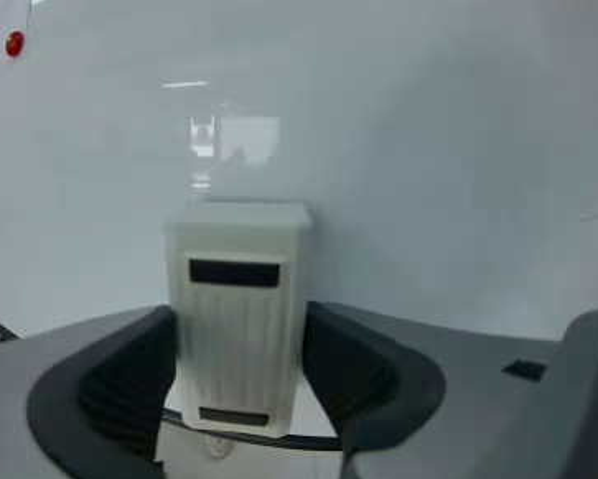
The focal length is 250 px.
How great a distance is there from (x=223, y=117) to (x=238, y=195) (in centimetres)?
4.0

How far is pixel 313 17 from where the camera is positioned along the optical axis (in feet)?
0.297

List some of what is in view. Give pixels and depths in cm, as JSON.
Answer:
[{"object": "white ribbed eraser", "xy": [241, 274], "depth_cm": 8.6}, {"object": "whiteboard", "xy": [369, 60], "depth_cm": 9.9}]

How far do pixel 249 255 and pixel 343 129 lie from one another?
73mm

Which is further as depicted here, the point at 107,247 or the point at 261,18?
the point at 107,247

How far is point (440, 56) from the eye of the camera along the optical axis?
9.8 cm

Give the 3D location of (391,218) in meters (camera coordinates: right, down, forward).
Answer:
(0.046, -0.010, 0.125)

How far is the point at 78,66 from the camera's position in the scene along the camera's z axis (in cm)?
8.9

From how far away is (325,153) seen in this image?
0.114 meters

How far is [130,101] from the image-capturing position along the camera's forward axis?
10.0 cm

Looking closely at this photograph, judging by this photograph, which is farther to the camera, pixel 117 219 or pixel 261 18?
pixel 117 219

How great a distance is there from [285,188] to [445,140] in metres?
0.083

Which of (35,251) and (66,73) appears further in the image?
(35,251)

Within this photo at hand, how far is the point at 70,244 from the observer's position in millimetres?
128

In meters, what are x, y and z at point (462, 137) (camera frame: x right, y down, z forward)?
(0.084, -0.046, 0.112)

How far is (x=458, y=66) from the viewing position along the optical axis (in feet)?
0.329

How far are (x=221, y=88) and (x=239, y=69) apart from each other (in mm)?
13

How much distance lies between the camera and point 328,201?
0.122 metres
